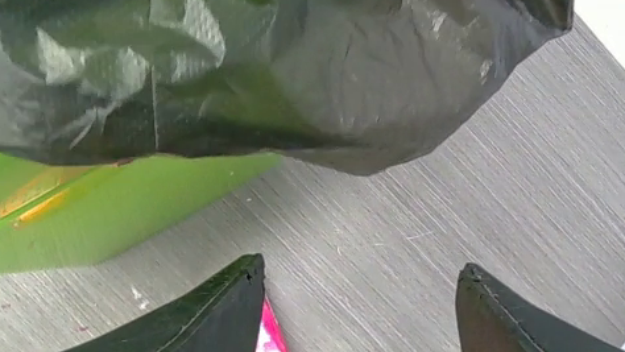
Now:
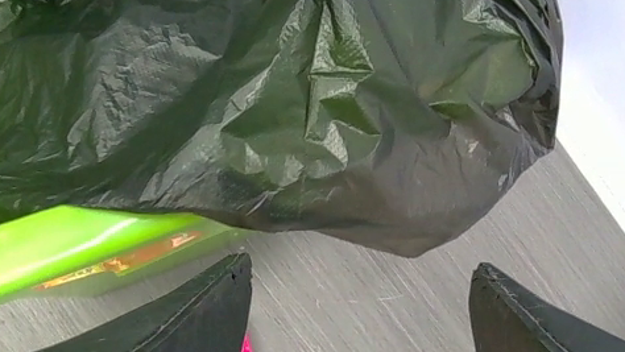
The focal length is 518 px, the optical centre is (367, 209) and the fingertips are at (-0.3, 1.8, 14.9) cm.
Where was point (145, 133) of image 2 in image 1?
out of view
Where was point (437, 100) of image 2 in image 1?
out of view
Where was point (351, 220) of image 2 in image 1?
[251, 143]
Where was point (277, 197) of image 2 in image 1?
[113, 117]
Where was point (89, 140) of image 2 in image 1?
out of view
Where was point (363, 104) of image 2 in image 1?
out of view
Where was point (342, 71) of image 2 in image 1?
out of view
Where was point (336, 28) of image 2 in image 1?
out of view
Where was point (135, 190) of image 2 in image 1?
out of view
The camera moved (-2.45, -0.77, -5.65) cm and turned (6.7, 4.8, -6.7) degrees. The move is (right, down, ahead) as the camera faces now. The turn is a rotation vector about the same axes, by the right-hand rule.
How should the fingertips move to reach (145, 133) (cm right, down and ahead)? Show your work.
Same point in image 1: out of view, so can't triangulate
Depth by eye ≈ 15.9 cm
Right of the camera = (x - centre x) × depth / focal length = (145 - 367) × 15.9 / 518 = -6.8 cm
Down from the camera = (y - centre y) × depth / focal length = (133 - 209) × 15.9 / 518 = -2.3 cm
From the fingertips = (right, down, depth) - fingertips = (-6.8, -2.3, 15.9) - (-0.3, 1.8, 14.9) = (-6.5, -4.1, 1.0) cm
Between the fingers? no
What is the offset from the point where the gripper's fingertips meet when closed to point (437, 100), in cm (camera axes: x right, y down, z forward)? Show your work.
Same point in image 1: out of view, so can't triangulate
Depth by eye ≈ 17.7 cm
Right of the camera = (x - centre x) × depth / focal length = (437 - 367) × 17.7 / 518 = 2.4 cm
Down from the camera = (y - centre y) × depth / focal length = (100 - 209) × 17.7 / 518 = -3.7 cm
From the fingertips = (right, down, depth) - fingertips = (2.4, -3.7, 17.7) - (-0.3, 1.8, 14.9) = (2.7, -5.5, 2.8) cm
Between the fingers? no
